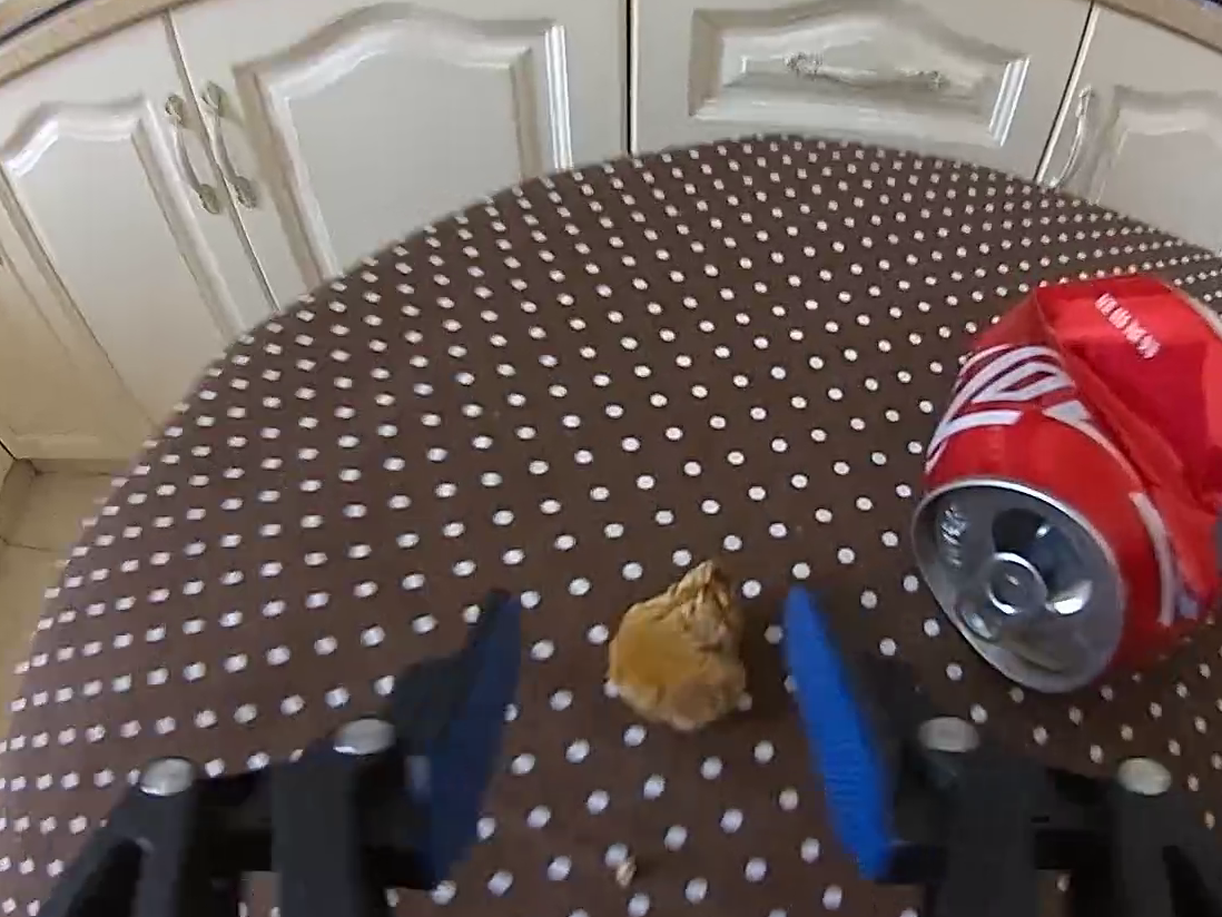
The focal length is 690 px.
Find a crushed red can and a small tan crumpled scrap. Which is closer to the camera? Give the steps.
Crushed red can: pixel (1086, 490), depth ≈ 10.3 cm
Small tan crumpled scrap: pixel (677, 659), depth ≈ 12.6 cm
Comparison: 10.3 < 12.6
Closer to the camera: crushed red can
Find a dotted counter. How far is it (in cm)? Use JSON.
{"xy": [647, 312], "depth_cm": 20.5}
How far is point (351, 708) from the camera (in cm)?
13.1
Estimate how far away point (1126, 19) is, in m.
0.422
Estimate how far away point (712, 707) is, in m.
0.126
